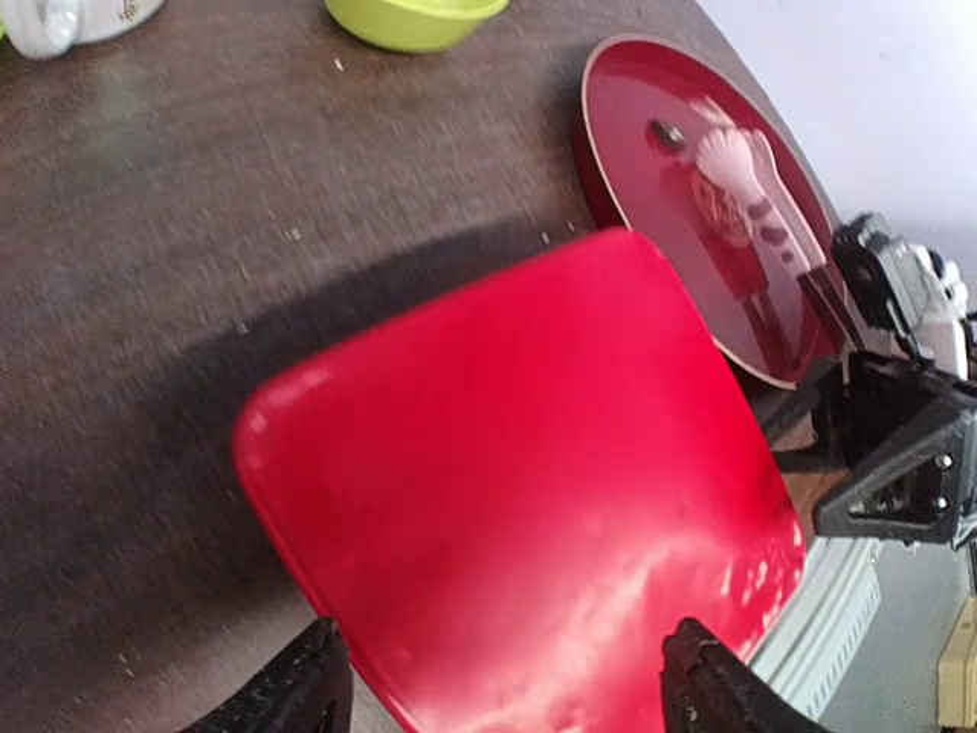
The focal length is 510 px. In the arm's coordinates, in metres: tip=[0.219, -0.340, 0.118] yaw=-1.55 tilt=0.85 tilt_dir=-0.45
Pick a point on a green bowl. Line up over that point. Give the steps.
Green bowl: at (412, 26)
Going straight down, the gripper lands at: (434, 618)
Offset right in the picture ~ -0.023 m
Offset up in the picture ~ 0.261 m
Picture right, in the arm's axes = (cos(yaw), sin(yaw)) = (cos(-1.55), sin(-1.55)) = (0.021, -1.000)
Picture up, in the arm's axes = (-sin(yaw), cos(yaw)) = (1.000, 0.021)
Move = offset right * picture right + offset up * picture up = -0.023 * (0.021, -1.000) + 0.261 * (1.000, 0.021) = (0.261, 0.028) m
New position = tip + move = (0.219, -0.340) + (0.261, 0.028) = (0.480, -0.312) m
Distance to move = sqrt(0.261**2 + 0.028**2) = 0.262 m
Already lined up (within 0.02 m)? 0.262 >= 0.02, so no
